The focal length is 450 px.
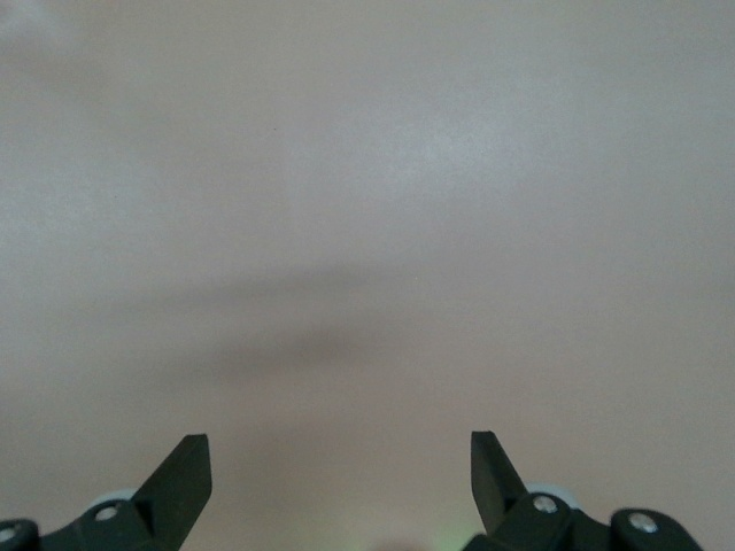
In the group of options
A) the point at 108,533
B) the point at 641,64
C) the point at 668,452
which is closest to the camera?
the point at 108,533

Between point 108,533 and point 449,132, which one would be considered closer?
point 108,533

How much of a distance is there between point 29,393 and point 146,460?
0.676 ft

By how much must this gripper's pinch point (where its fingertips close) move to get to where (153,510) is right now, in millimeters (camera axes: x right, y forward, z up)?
(-47, -46, -3)

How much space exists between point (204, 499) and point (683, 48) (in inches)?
28.36

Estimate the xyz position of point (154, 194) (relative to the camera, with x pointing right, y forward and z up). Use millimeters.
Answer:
(-302, 617, 116)

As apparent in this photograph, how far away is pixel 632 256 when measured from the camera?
615mm

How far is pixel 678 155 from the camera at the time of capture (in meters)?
0.589

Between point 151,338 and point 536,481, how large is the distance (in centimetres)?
62.5

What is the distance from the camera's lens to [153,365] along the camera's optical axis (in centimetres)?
66.2

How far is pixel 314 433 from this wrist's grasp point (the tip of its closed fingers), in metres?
0.545

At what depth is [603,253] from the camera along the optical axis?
24.22 inches

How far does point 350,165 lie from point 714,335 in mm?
572

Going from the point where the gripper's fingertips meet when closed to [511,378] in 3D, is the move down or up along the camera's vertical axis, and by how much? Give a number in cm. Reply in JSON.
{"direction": "down", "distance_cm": 8.9}

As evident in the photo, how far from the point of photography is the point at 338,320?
2.109ft

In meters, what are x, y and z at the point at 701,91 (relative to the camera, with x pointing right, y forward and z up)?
(0.431, 0.574, 0.243)

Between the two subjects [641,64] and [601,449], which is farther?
[601,449]

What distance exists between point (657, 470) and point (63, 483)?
927 millimetres

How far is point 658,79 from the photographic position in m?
0.573

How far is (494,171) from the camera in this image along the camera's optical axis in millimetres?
601

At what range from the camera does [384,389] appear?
66.0 cm

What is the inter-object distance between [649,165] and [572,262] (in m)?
0.161

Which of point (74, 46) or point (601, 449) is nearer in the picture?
point (74, 46)

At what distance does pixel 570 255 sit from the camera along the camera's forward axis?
2.026 feet

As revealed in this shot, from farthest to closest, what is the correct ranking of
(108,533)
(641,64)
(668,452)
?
(668,452) > (641,64) > (108,533)

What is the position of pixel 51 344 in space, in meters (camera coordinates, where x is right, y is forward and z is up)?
(-0.480, 0.662, -0.102)

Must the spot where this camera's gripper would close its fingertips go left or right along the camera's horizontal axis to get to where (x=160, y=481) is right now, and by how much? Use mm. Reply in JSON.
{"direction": "left", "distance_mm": 48}
